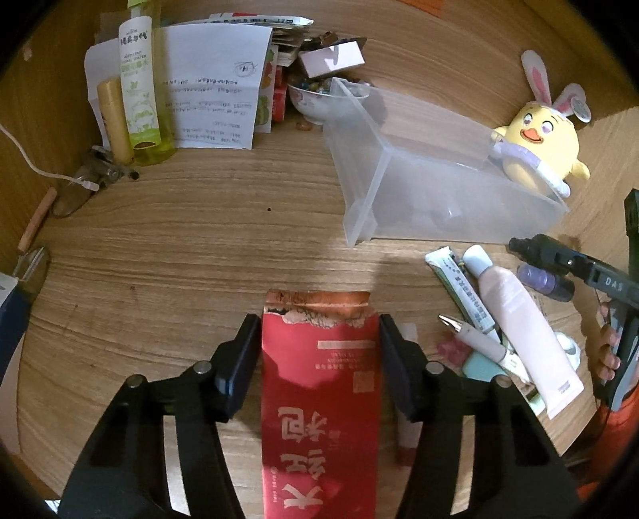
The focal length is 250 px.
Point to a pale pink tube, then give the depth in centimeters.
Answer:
[522, 332], 11.3 centimeters

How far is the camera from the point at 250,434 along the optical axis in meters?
0.09

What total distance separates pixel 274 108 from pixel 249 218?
0.16 m

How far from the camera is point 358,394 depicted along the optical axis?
9.2 cm

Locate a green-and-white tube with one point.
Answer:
[459, 287]

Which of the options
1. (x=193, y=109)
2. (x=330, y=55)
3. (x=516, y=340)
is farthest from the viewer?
(x=330, y=55)

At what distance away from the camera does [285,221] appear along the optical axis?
6.92 inches

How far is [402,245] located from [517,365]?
0.408 ft

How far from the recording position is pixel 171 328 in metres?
0.12

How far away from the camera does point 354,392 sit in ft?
0.30

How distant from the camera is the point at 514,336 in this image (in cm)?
11.7

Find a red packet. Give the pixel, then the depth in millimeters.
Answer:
(320, 399), 90 millimeters

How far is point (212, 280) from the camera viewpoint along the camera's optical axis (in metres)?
0.14

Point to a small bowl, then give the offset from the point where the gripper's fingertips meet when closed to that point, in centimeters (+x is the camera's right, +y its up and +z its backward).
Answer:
(311, 103), offset (-0.9, 21.6, -11.6)

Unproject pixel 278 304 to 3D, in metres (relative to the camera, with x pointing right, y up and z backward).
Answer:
(-0.018, -0.020, -0.106)

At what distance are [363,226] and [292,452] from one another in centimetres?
13.6

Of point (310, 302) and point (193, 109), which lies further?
point (193, 109)

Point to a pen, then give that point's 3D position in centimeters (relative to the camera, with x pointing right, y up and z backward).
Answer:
[474,339], at (9.2, -4.8, -12.0)

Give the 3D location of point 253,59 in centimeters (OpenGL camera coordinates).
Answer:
(-5.7, 17.2, -15.4)

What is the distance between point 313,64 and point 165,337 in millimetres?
300

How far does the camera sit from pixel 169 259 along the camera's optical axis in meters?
0.14

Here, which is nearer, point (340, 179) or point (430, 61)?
point (340, 179)

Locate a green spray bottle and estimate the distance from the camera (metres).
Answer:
(140, 92), 0.136 metres
